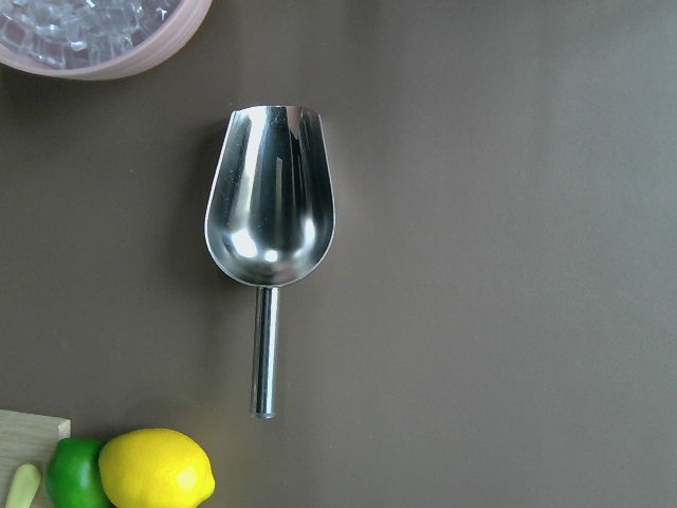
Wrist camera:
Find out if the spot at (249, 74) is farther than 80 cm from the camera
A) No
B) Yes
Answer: A
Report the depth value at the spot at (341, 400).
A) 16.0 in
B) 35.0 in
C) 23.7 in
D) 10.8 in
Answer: A
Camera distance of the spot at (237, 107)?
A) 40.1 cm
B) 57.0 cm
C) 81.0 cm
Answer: A
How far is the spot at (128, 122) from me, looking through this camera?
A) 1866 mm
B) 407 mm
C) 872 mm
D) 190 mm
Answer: B
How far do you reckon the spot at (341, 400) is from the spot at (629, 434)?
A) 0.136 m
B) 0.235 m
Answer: B
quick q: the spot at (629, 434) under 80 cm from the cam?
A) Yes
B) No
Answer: A
